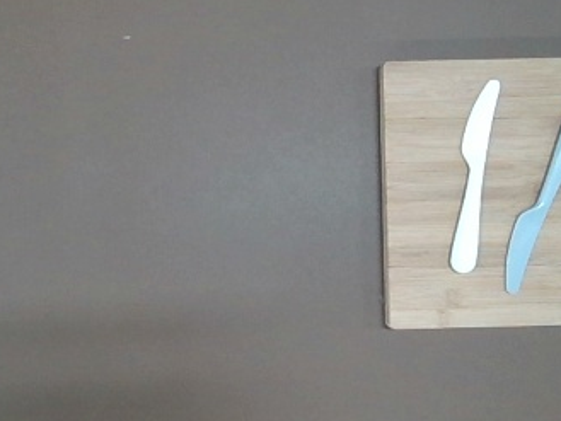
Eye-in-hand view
How far is the spot at (220,331) from me, looking through this camera?
=> 59.1 cm.
From the camera, how far is the spot at (440,340)?
=> The depth is 60.4 cm.
Depth to the spot at (120,70), please.
=> Somewhere near 59.4 cm.
How far off is the spot at (266,41) from whoever took this picture?
=> Maybe 60.5 cm.
Please tell me the depth of the spot at (210,261) as seen from the camera.
=> It's about 59.3 cm away.
88 cm: is the spot at (377,33) farther than that from the camera?
=> No.
Please tell me the depth of the spot at (86,58) as seen from the camera.
=> Its depth is about 59.3 cm.
